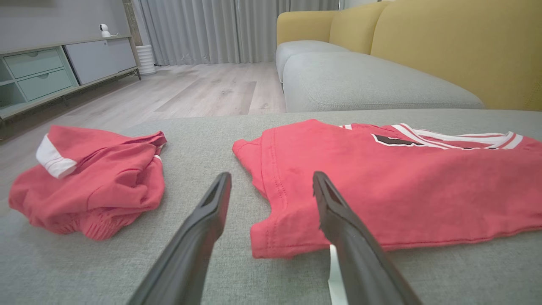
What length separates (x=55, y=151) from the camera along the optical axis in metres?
0.196

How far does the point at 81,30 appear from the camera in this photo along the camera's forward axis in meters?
2.017

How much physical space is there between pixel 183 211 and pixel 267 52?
3.650m

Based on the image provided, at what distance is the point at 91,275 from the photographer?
0.153 meters

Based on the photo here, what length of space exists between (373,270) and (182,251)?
5.7cm

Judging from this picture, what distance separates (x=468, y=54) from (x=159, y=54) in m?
3.935

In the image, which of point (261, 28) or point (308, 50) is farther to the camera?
point (261, 28)

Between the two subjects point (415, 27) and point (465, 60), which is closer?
point (465, 60)

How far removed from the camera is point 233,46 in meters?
3.305

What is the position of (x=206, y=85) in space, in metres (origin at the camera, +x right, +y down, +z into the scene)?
(-0.689, -0.811, 2.180)

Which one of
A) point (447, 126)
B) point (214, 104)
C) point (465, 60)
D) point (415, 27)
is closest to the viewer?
point (447, 126)

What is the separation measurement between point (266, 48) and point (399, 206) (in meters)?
3.678

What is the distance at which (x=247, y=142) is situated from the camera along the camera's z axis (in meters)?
0.264

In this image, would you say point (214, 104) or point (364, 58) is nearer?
point (364, 58)

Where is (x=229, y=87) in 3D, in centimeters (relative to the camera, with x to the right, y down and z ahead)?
(-41.9, -74.3, 206.9)

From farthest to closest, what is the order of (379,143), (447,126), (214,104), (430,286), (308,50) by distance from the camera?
(214,104) > (308,50) > (447,126) > (379,143) > (430,286)

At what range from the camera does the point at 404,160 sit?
207 mm

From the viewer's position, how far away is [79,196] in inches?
6.16

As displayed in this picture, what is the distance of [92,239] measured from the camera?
0.580ft

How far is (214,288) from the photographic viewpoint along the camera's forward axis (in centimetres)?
14.4

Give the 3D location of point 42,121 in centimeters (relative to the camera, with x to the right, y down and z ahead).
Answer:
(-169.8, -30.0, 144.5)

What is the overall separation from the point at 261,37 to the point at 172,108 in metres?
2.344

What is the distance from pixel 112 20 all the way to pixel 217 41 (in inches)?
54.79
